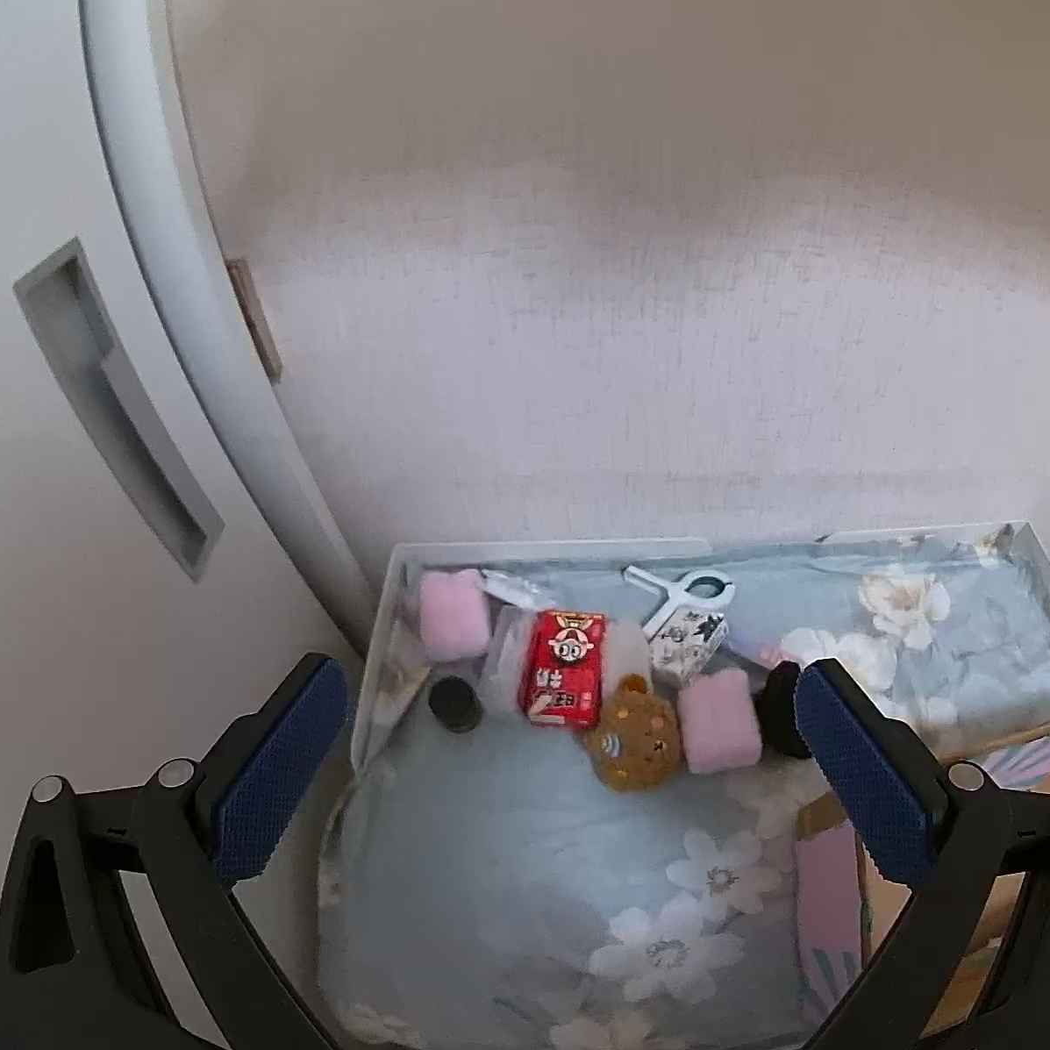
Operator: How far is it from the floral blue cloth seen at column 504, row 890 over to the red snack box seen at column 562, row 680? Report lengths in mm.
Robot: Roughly 162 millimeters
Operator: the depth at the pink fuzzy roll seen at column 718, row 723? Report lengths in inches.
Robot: Roughly 14.4 inches
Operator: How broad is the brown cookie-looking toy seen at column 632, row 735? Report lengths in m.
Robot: Roughly 0.074 meters
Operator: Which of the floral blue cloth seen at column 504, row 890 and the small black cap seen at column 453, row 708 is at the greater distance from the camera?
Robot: The small black cap
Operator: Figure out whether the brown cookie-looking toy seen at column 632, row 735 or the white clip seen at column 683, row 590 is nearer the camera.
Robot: The brown cookie-looking toy
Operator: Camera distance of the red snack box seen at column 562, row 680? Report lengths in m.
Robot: Roughly 0.393 meters
